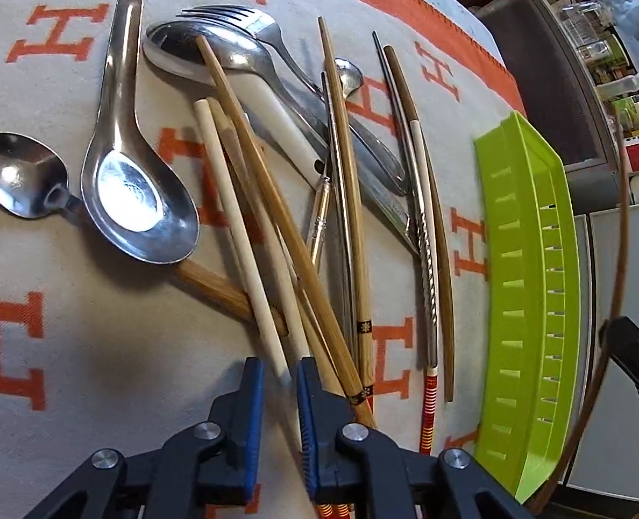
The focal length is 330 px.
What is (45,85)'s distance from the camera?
9.0 centimetres

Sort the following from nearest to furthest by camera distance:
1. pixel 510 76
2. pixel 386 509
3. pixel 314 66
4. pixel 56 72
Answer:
pixel 386 509, pixel 56 72, pixel 314 66, pixel 510 76

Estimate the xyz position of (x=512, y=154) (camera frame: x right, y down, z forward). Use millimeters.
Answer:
(142, -77, 203)

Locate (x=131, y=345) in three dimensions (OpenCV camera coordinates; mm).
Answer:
(-67, 30, 102)

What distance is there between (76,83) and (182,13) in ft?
0.22

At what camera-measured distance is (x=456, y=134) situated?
223 millimetres

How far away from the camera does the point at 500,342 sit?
0.666ft

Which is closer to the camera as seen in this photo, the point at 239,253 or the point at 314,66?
the point at 239,253

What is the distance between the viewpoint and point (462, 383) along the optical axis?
193 millimetres

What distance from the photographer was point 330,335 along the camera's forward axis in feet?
0.41

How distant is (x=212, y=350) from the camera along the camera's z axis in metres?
0.12

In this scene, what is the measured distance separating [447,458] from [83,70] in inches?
7.45

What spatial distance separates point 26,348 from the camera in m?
0.08

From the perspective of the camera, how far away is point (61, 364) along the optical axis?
8.7 cm

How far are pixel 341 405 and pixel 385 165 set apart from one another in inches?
4.94

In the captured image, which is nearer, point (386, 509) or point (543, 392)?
point (386, 509)

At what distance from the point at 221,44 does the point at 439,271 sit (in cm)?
16.5

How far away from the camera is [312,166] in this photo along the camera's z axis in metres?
0.14

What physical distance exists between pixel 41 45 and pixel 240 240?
14.0 cm

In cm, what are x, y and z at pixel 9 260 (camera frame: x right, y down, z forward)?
(-11.0, -0.3, 8.0)

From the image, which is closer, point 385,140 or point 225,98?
point 225,98

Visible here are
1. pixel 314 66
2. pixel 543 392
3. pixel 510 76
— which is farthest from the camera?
pixel 510 76

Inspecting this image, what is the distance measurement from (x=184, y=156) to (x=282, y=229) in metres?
0.05
